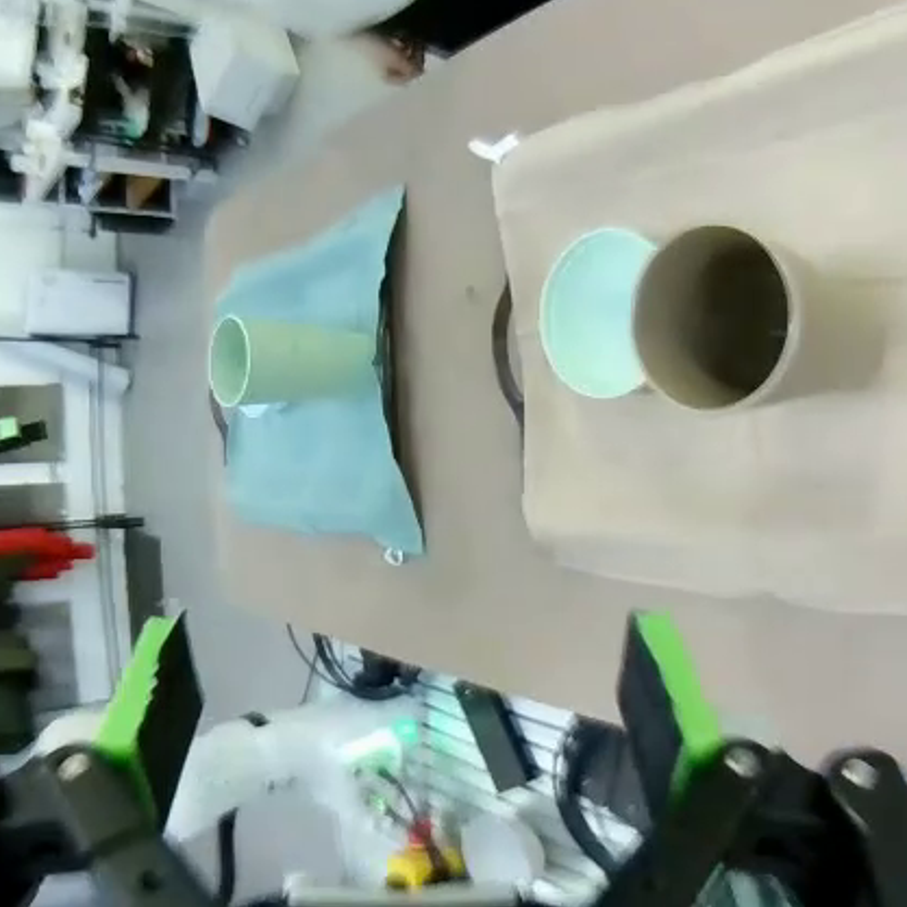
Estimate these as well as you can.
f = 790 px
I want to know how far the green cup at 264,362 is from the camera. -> approx. 29.0 in
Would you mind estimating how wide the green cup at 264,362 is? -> approx. 3.0 in
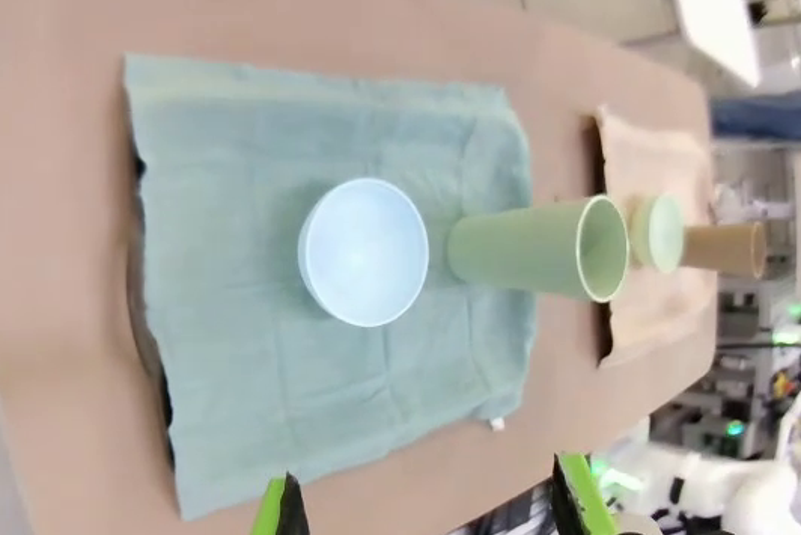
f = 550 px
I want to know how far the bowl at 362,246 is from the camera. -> approx. 18.0 in
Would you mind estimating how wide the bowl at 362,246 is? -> approx. 4.4 in
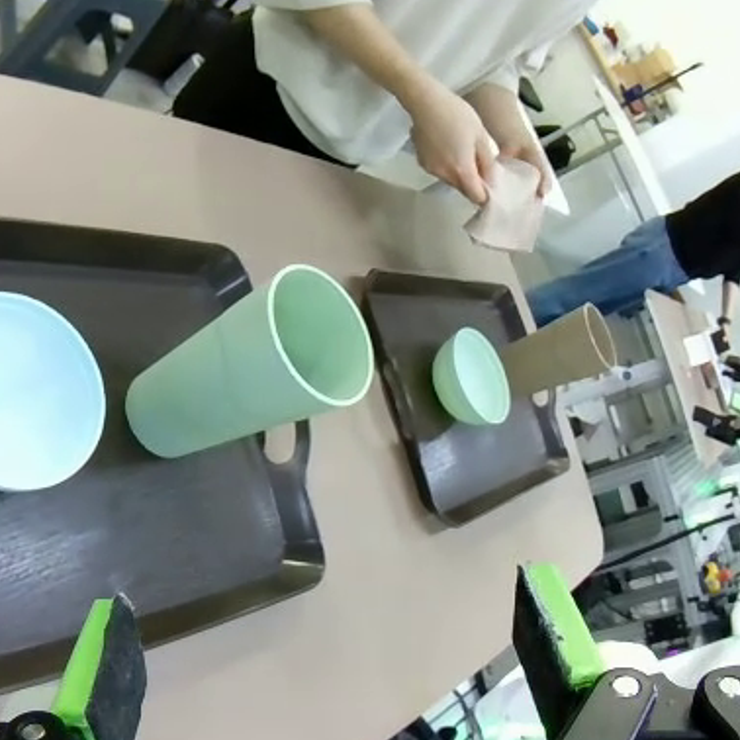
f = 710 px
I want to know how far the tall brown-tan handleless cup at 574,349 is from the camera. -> approx. 30.9 in
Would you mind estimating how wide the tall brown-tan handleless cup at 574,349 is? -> approx. 2.7 in
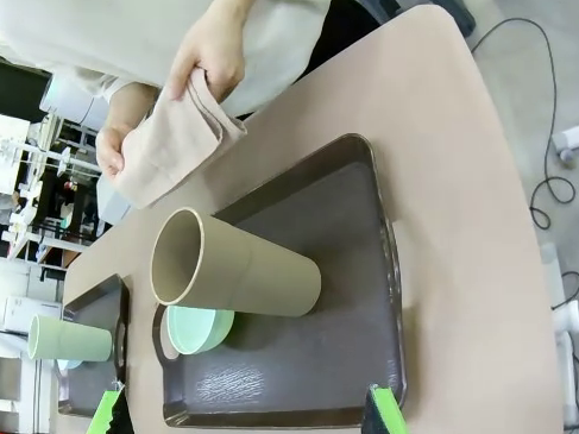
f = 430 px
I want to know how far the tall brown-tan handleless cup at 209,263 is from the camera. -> approx. 13.3 in
